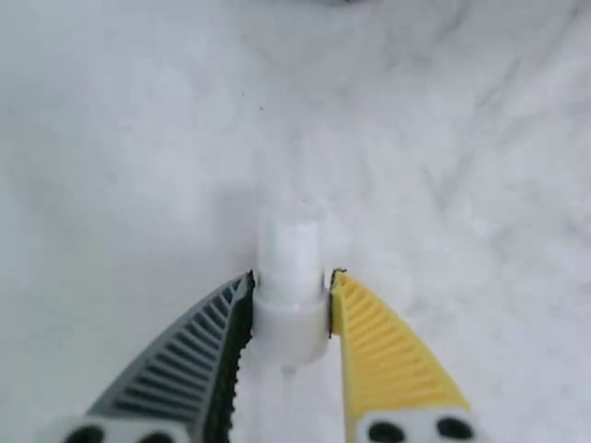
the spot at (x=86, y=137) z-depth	0.151 m
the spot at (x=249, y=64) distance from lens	0.143 m
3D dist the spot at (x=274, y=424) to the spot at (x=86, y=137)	0.123 m
